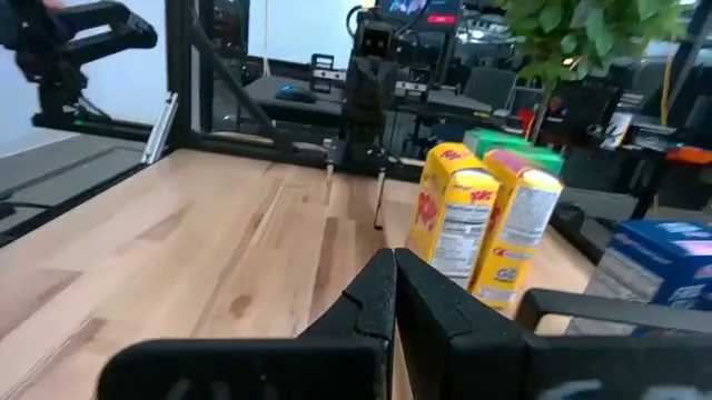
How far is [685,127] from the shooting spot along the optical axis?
3.827 metres

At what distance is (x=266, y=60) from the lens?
3.550 meters

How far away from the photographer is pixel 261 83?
133.5 centimetres

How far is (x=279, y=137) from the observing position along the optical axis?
739 mm

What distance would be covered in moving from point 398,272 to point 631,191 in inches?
231.21

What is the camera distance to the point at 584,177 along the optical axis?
15.401ft

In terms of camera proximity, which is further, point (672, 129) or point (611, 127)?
point (672, 129)

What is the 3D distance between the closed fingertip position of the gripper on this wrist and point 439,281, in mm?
29

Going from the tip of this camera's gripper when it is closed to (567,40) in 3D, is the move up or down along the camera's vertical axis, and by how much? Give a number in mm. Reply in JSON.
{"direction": "up", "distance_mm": 226}

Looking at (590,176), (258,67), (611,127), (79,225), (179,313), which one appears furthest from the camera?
(590,176)

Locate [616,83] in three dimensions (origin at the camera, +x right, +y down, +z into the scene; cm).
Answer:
(173.1, -81.0, 249.1)

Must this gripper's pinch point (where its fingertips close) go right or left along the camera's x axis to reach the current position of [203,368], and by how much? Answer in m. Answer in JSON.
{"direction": "left", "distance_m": 0.027}

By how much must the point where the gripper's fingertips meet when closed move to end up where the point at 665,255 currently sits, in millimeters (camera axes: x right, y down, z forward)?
(159, 12, 95)

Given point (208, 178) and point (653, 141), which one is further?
point (653, 141)

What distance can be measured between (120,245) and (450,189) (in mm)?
366

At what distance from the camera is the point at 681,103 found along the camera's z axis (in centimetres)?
378.1

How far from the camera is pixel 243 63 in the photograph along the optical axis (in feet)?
11.827

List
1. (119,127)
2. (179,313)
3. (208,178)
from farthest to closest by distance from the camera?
(119,127)
(208,178)
(179,313)

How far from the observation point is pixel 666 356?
0.115 ft

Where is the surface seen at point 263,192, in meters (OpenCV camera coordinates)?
(-0.170, -0.013, 0.597)

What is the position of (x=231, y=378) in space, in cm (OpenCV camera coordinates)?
(-1.3, 1.8, 3.6)

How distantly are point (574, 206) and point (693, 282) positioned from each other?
546 mm

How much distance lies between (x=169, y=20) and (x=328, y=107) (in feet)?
1.744

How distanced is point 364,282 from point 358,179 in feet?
2.149

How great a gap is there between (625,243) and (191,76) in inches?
28.92

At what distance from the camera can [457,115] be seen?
1140 millimetres
